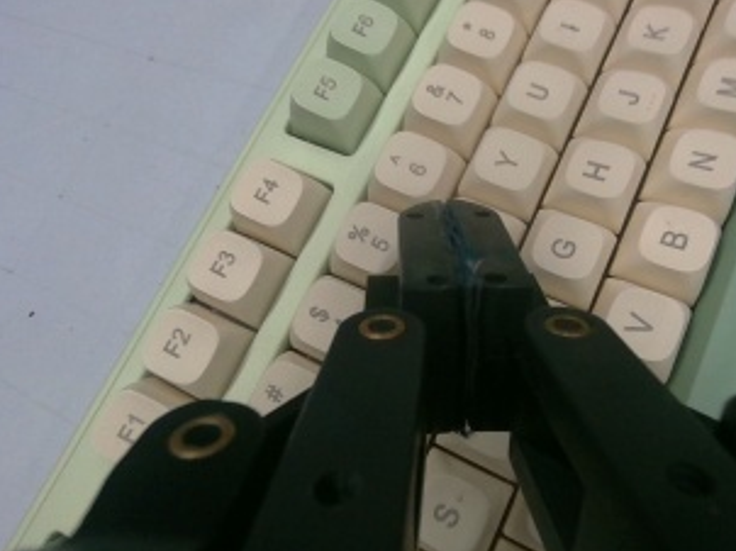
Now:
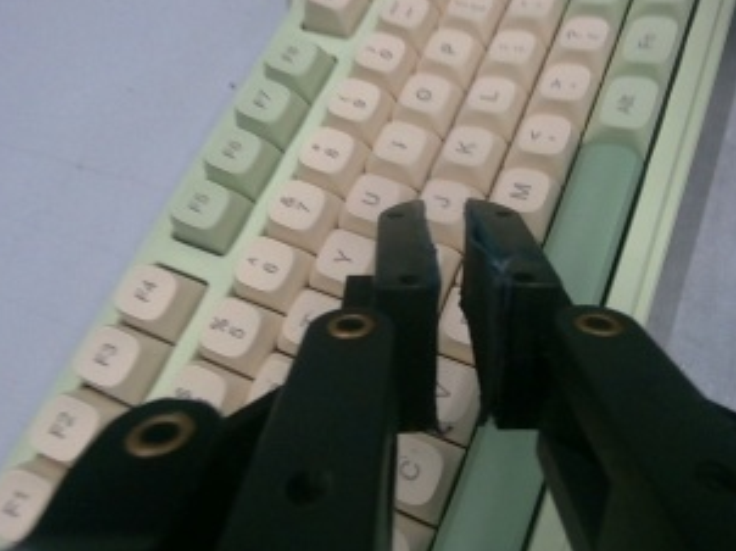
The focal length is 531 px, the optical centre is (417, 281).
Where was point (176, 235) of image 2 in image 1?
[291, 129]
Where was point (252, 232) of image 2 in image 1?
[384, 129]
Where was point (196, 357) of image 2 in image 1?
[324, 273]
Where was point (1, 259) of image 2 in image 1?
[70, 161]
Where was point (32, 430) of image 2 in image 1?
[143, 347]
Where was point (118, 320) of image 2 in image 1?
[233, 225]
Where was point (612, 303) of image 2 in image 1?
out of view
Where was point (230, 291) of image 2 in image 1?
[361, 198]
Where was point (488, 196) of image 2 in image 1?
[682, 94]
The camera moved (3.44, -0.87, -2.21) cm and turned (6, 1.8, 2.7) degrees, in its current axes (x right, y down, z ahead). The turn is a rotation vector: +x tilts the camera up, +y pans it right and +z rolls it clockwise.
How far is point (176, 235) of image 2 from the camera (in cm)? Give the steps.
Match in image 1: (291, 129)
Lens distortion: small
Corrected for the turn = (291, 129) rotated by (-6, -1.8, -2.7) degrees = (271, 193)
Shift in x = 271 - 176 = 95 px
Pixels from centre = 271 - 417 = -146 px
Depth = (focal length × move right - pixels from centre × move ahead) / shift = (531 × 3.44 - (-146) × (-2.21)) / 95 = (1826.64 - 322.66) / 95 = 1503.98 / 95 = 15.8 cm
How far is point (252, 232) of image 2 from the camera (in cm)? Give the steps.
Match in image 1: (384, 129)
Lens distortion: small
Corrected for the turn = (384, 129) rotated by (-6, -1.8, -2.7) degrees = (363, 189)
Shift in x = 363 - 252 = 111 px
Pixels from centre = 363 - 417 = -54 px
Depth = (focal length × move right - pixels from centre × move ahead) / shift = (531 × 3.44 - (-54) × (-2.21)) / 111 = (1826.64 - 119.34) / 111 = 1707.3 / 111 = 15.4 cm
